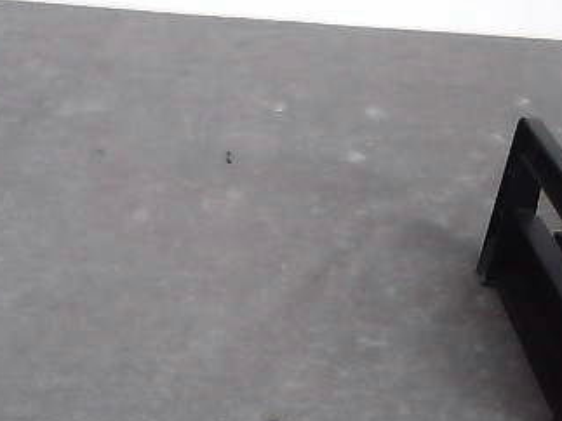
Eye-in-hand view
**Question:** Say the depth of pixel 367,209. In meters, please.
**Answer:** I'd estimate 0.428 m.

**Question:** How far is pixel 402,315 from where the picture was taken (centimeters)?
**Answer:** Roughly 34.6 cm.

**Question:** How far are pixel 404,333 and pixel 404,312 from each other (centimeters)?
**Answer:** Looks like 1.5 cm.

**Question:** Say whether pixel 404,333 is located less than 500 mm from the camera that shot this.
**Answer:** yep

